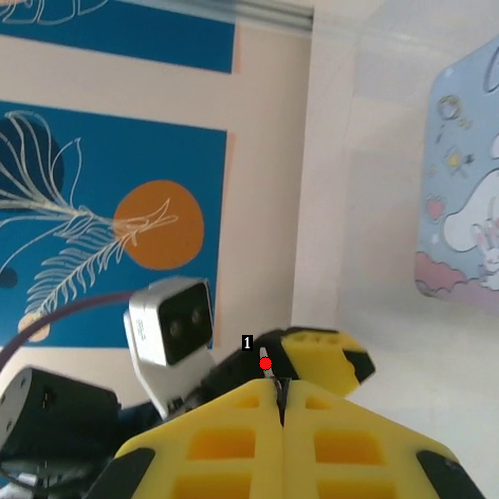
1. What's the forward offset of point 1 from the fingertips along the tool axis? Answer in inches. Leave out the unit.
6.0
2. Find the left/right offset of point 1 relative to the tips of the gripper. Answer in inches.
0.5 left
